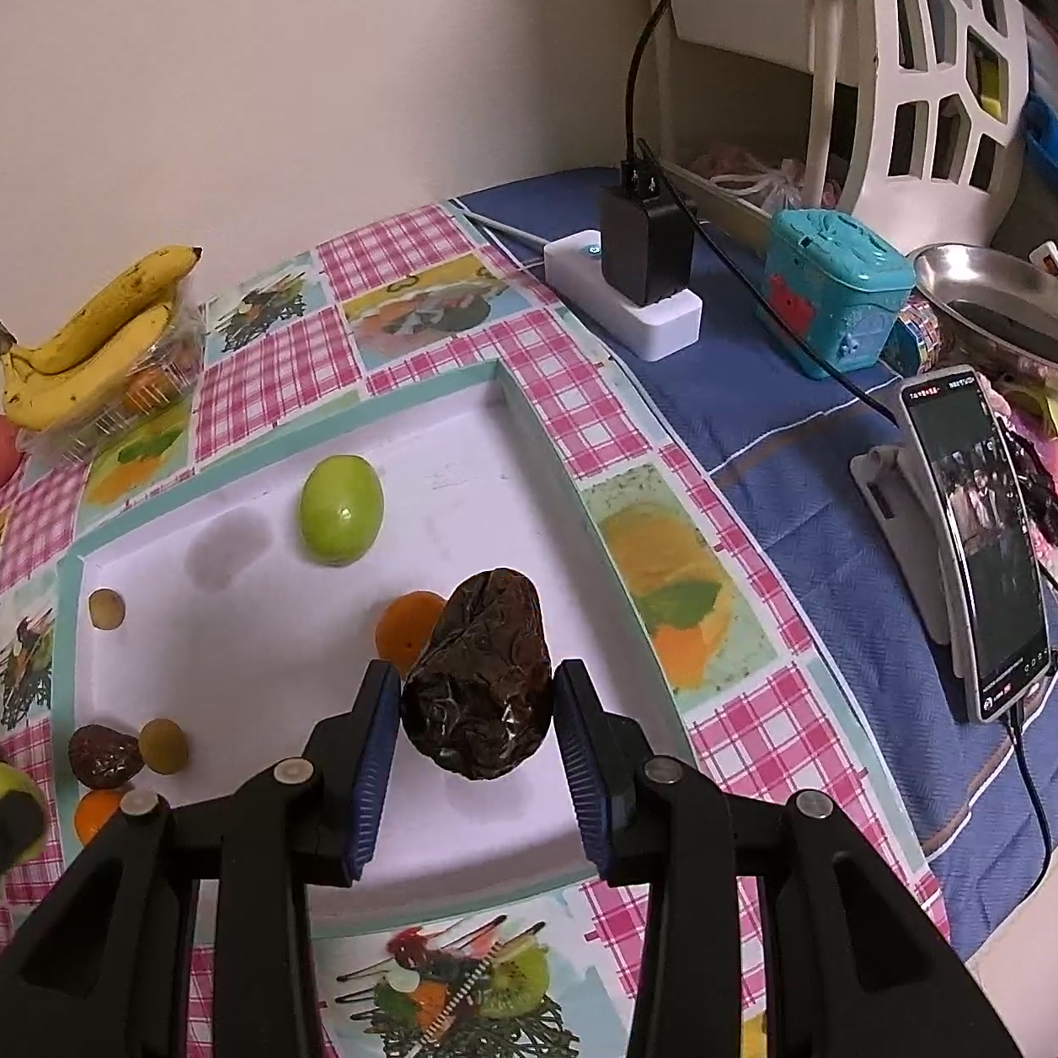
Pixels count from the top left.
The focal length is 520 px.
Need depth of the small orange at [405, 626] from the camera. 189 millimetres
width of the green fruit at [339, 497]? 38 millimetres
